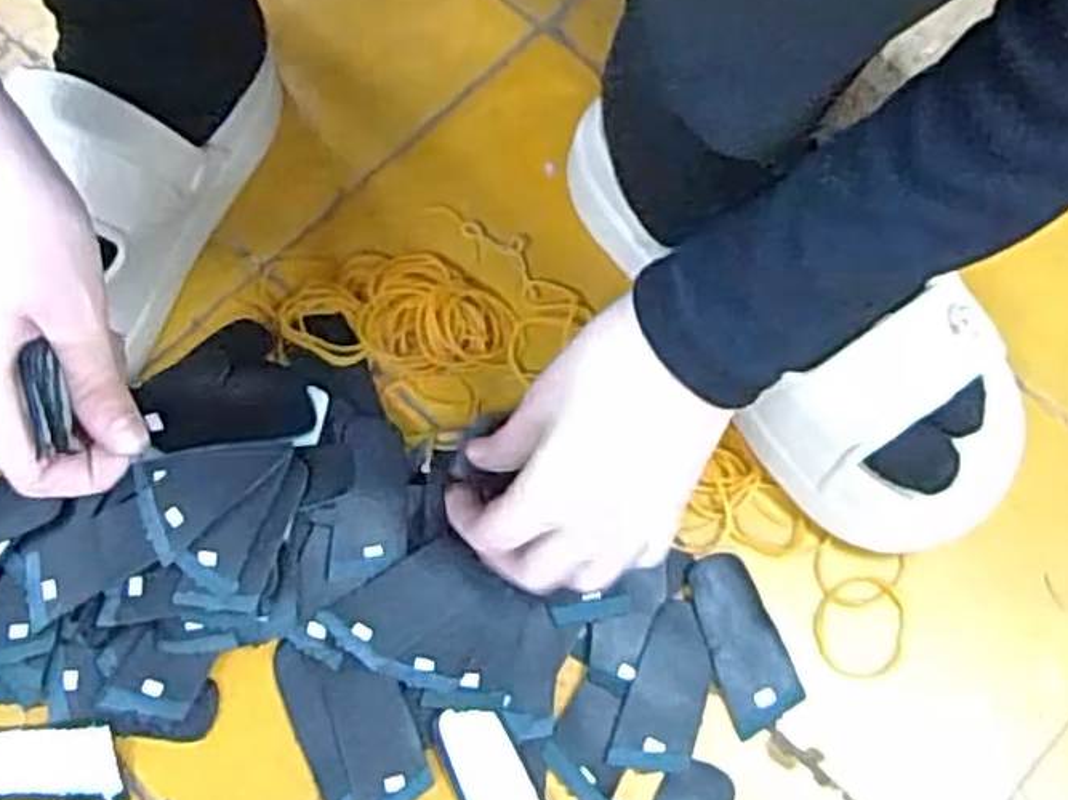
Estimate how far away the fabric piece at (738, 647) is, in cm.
45.1
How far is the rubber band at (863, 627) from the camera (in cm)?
45.3
